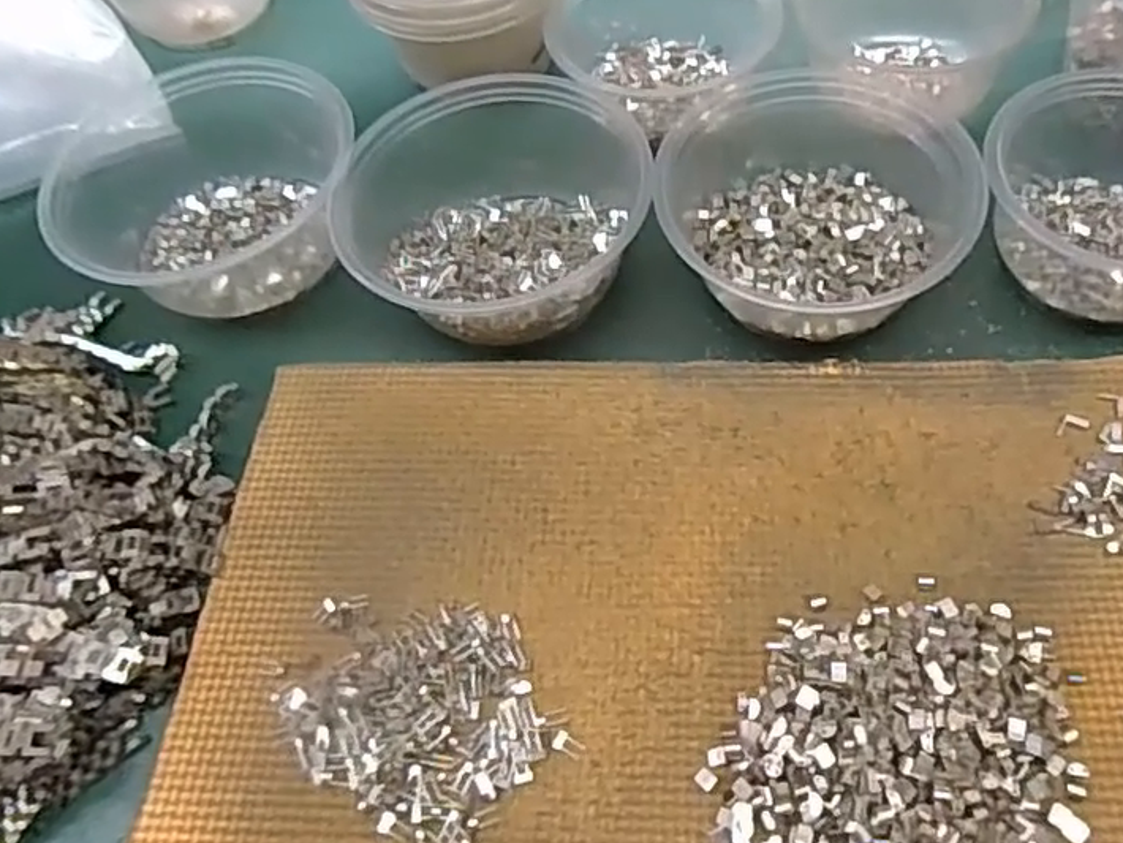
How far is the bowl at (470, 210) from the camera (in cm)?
42.1
